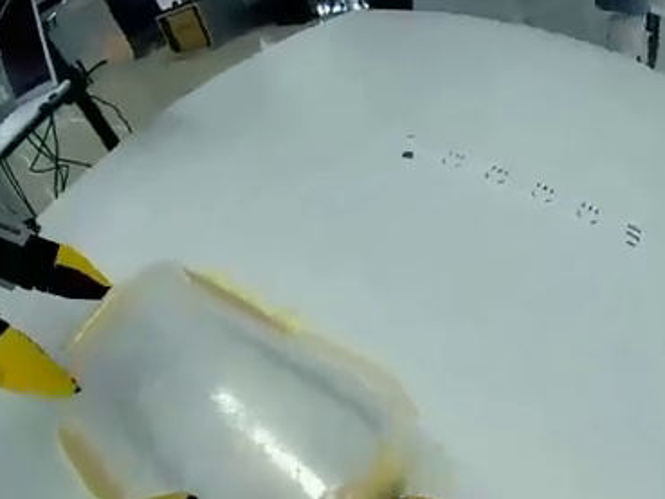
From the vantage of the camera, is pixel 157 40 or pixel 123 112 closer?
pixel 123 112

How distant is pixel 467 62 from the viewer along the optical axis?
503 mm

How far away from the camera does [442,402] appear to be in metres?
0.187

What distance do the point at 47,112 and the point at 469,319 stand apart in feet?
2.209

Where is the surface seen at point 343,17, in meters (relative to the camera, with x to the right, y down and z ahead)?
(0.045, -0.609, 0.856)

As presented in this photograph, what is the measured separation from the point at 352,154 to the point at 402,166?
0.055m

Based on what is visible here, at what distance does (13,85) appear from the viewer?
0.564m

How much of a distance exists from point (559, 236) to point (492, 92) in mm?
256

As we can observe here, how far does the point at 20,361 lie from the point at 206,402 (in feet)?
0.388

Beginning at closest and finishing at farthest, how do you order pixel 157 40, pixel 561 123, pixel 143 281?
pixel 143 281 → pixel 561 123 → pixel 157 40

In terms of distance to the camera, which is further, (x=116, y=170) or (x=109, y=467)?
(x=116, y=170)

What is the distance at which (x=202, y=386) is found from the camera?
221mm

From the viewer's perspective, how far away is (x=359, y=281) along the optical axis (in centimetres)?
25.6

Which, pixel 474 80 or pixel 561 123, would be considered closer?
pixel 561 123

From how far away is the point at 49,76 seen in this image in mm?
468

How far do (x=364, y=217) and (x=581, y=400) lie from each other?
203mm

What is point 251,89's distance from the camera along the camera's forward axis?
1.866ft

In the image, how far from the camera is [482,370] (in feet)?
0.641

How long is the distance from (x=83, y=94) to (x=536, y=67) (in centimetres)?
84.9

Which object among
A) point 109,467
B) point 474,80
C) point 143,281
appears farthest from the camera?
point 474,80

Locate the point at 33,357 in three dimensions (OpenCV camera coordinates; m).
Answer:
(-0.140, 0.045, 0.132)

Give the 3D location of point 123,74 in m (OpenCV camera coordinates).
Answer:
(-2.721, -2.548, 4.270)

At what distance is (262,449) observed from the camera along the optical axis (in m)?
0.186
